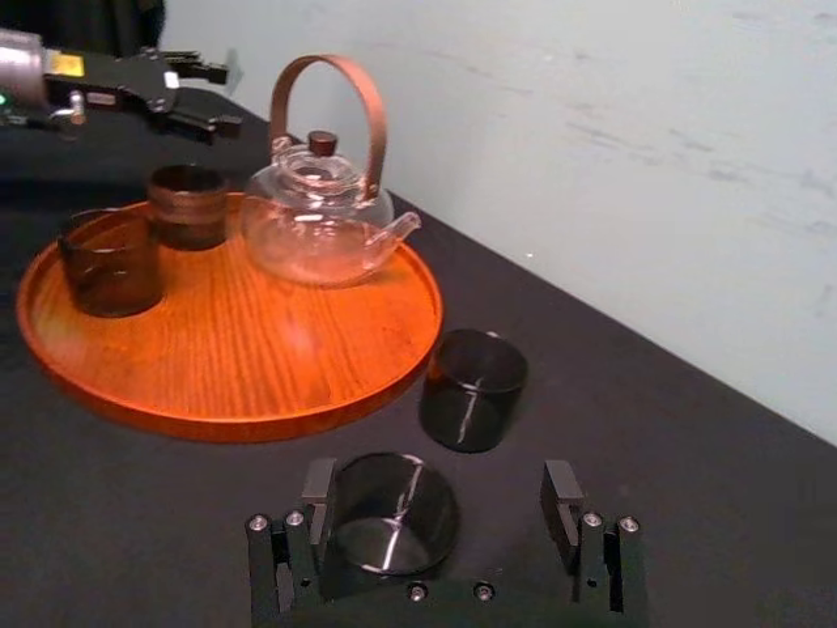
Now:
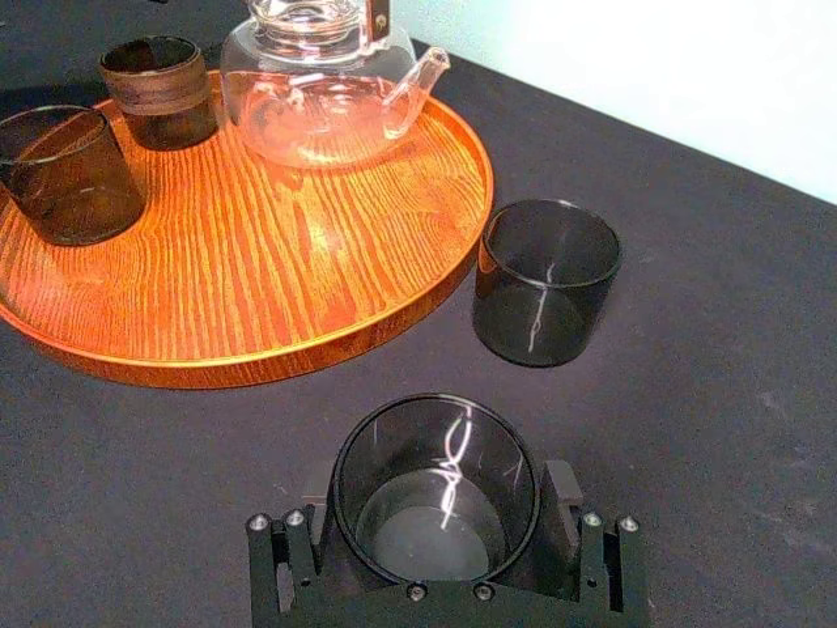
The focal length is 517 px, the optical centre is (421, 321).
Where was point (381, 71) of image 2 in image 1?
[366, 219]
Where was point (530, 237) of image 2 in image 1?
[466, 355]
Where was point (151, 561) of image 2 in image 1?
[161, 566]
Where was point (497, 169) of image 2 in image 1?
[445, 303]
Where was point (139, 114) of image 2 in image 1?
[170, 221]
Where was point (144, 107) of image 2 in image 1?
[176, 217]
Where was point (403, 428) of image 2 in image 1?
[372, 474]
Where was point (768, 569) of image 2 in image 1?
hidden
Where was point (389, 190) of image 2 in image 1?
[361, 307]
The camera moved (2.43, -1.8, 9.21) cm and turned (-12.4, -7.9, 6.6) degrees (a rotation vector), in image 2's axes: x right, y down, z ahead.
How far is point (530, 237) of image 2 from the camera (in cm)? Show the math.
Match in image 1: (466, 355)
Lens distortion: small
Corrected for the turn = (466, 355) rotated by (12.4, 7.9, -6.6) degrees = (537, 232)
Shift in x = 537 - 530 = 7 px, too small to triangulate
Depth by eye: about 27.6 cm
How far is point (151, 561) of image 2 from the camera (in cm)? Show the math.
Match in image 1: (161, 566)
Lens distortion: small
Corrected for the turn = (161, 566) rotated by (12.4, 7.9, -6.6) degrees = (280, 452)
Shift in x = 280 - 151 = 129 px
Pixels from centre = 280 - 421 = -141 px
Depth = (focal length * move right - pixels from centre * move ahead) / shift = (517 * 2.43 - (-141) * 9.21) / 129 = (1256.31 - (-1298.61)) / 129 = 2554.92 / 129 = 19.8 cm
